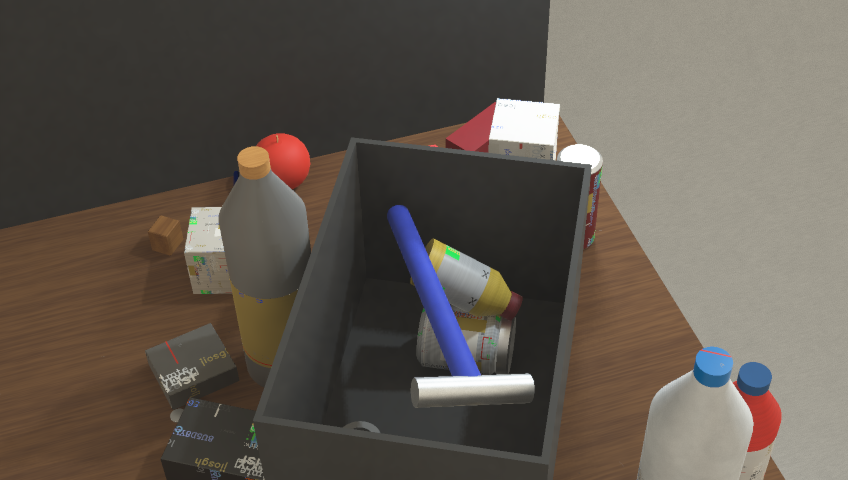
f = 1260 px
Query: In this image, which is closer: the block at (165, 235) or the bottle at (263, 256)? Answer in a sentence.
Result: The bottle is the nearer one.
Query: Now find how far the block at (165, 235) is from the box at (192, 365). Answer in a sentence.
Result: I get 0.20 metres.
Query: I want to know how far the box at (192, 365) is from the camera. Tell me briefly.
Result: 1.39 metres or so.
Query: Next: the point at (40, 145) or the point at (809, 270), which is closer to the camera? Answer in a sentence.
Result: I'd say the point at (40, 145).
